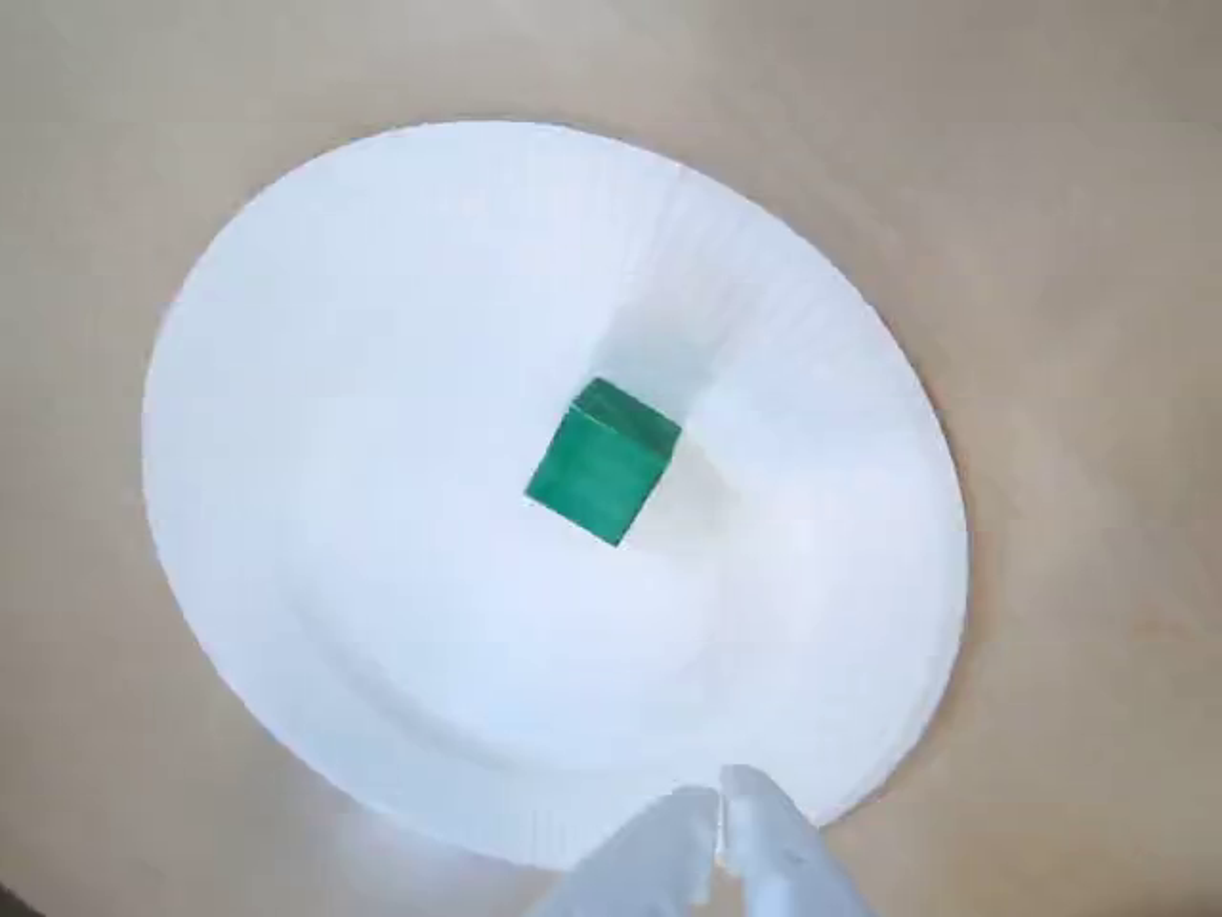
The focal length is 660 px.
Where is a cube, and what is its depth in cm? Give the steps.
Pixel: (608, 453)
Edges: (556, 432), (652, 488)
Span in the image = sqrt((652 - 556)**2 + (488 - 432)**2) = 111 px
Actual span ~ 1.9 cm
Depth = focal length * actual span / span in the image = 660 * 1.9 / 111 = 11.3 cm
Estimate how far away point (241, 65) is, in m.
0.109
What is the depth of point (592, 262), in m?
0.113
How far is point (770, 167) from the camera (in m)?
0.104
